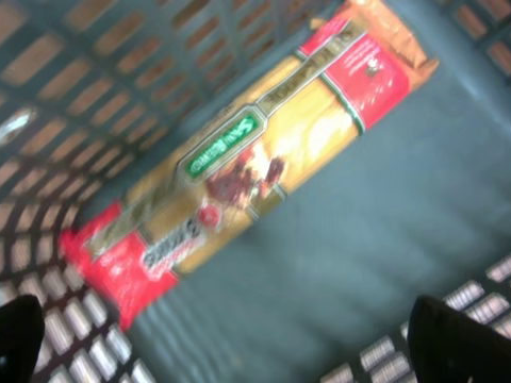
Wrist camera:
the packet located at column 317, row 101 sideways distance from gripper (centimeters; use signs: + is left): -7.2
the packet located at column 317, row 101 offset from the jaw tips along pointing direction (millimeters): 190
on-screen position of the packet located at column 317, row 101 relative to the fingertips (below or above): above
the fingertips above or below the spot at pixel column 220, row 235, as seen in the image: below
